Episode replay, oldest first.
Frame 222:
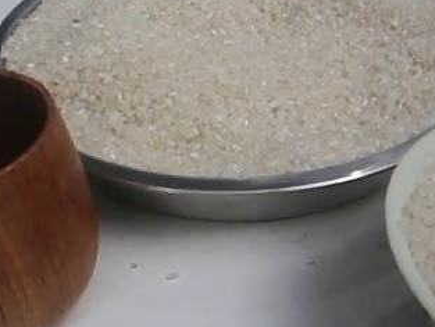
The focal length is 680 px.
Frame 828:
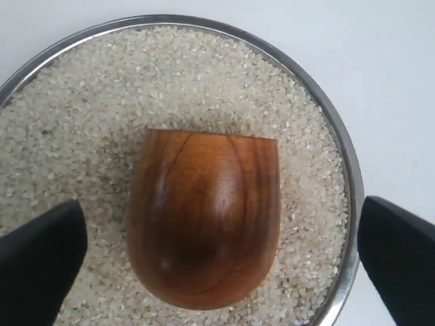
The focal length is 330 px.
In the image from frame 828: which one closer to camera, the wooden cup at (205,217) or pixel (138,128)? The wooden cup at (205,217).
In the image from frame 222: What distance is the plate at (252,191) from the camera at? 236 mm.
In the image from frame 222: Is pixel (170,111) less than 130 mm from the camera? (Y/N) N.
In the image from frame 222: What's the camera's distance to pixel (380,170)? 242 mm.
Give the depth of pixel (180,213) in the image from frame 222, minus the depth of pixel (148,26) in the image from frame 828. 41 mm.
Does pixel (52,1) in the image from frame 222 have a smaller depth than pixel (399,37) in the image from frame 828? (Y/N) N.
